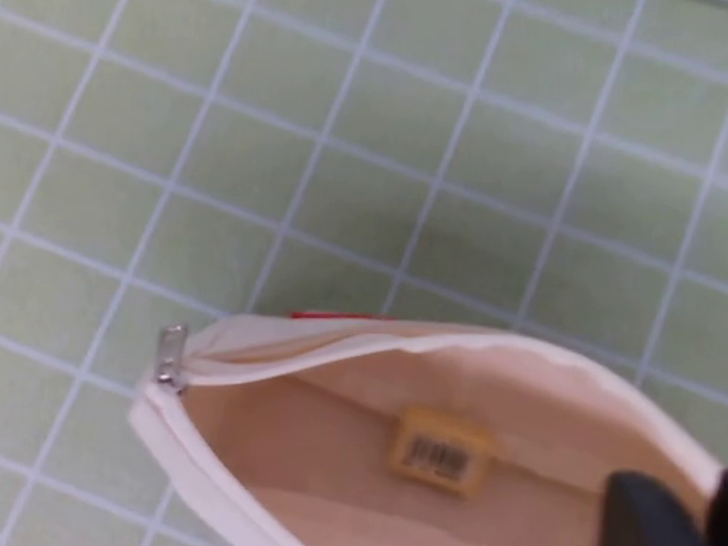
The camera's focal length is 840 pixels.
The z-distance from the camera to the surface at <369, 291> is 329 mm.
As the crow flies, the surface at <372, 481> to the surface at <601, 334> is 107 mm.
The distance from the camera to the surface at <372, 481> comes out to 305 mm.
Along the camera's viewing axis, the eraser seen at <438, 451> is 304 mm out.
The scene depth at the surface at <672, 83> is 360 mm.
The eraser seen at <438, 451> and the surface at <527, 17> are 182 mm apart.
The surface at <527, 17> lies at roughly 357 mm from the camera.
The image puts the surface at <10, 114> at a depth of 328 mm.
